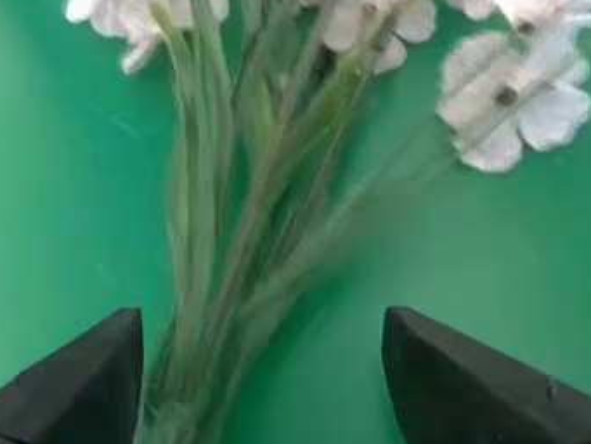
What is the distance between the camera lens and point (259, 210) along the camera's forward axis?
13.4cm

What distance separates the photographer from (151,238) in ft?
0.496

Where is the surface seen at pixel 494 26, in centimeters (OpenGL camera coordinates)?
(5.1, 5.1, -15.8)

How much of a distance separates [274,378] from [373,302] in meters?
0.029

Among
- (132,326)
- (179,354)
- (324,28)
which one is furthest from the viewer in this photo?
(324,28)

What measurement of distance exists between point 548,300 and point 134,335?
9.0 cm

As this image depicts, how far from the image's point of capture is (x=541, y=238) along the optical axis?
137 mm

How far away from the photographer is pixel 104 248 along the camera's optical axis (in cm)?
15.2

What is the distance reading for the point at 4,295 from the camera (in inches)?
5.96

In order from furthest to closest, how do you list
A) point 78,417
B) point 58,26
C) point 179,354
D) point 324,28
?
point 58,26
point 324,28
point 179,354
point 78,417

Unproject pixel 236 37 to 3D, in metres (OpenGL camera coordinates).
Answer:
(-0.018, 0.054, -0.165)

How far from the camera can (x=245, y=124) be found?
146 millimetres

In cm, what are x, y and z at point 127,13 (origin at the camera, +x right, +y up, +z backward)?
(-5.2, 6.4, -16.8)

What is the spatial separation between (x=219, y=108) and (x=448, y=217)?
0.063 meters

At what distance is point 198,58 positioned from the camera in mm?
152

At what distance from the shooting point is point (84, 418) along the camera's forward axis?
65 mm

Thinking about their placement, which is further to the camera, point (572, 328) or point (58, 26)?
point (58, 26)

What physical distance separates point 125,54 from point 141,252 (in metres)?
0.078

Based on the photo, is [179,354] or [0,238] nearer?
[179,354]

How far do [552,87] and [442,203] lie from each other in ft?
0.124

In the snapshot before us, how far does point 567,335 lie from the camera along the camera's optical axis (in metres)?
0.126

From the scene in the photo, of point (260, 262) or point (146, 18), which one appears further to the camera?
point (146, 18)

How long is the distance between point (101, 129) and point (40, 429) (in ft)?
0.439
